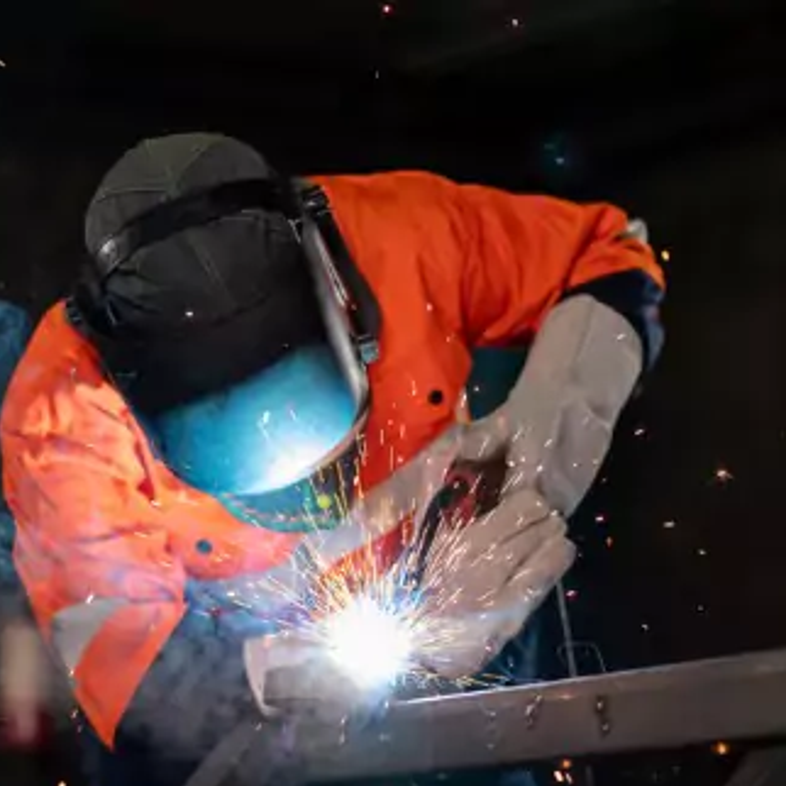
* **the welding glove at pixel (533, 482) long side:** 0.36 m
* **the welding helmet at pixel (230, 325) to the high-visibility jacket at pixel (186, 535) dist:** 0.26 m
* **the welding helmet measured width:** 0.23 m
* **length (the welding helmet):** 0.36 m
